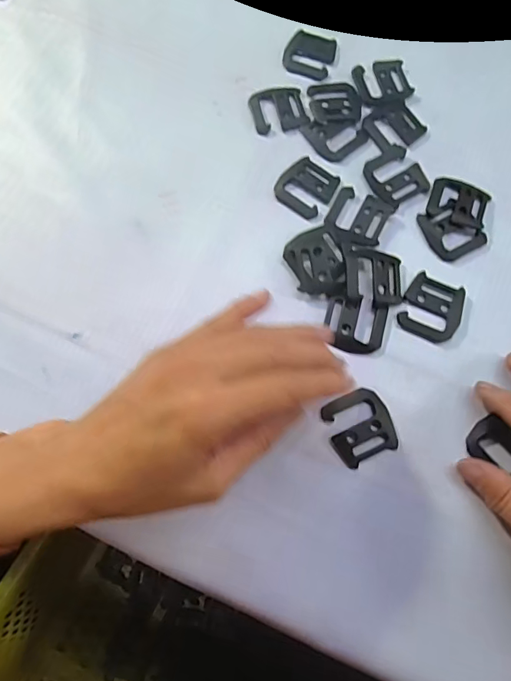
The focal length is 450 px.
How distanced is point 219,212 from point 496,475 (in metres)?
0.229

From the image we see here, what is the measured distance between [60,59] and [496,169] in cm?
32.6

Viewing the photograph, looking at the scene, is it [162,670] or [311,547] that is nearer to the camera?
[311,547]

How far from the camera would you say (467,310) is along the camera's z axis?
0.282 m

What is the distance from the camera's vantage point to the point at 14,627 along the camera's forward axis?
34.6 centimetres

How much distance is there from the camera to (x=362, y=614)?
0.233 meters

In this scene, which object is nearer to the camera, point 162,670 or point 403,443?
point 403,443

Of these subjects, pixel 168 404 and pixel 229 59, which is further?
pixel 229 59

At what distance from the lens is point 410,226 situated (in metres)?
0.297

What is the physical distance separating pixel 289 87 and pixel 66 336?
0.235m

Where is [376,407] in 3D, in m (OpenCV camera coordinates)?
(0.070, 0.039, 0.260)

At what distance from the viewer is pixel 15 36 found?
1.127 ft

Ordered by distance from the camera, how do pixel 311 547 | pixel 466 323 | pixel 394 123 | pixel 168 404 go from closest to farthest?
pixel 168 404
pixel 311 547
pixel 466 323
pixel 394 123

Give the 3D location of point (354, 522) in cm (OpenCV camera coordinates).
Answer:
(5.5, 10.0, 24.7)

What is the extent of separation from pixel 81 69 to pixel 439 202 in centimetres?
27.6

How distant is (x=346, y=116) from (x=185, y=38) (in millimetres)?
137

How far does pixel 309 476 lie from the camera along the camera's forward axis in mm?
256

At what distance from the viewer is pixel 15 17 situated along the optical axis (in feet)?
1.146

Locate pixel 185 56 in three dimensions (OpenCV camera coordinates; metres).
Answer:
(-0.052, -0.212, 0.335)

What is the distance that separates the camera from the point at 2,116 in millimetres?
324

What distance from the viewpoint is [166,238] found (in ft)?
0.973

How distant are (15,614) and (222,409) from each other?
0.953ft

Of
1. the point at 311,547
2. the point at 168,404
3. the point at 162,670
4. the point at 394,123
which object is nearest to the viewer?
the point at 168,404
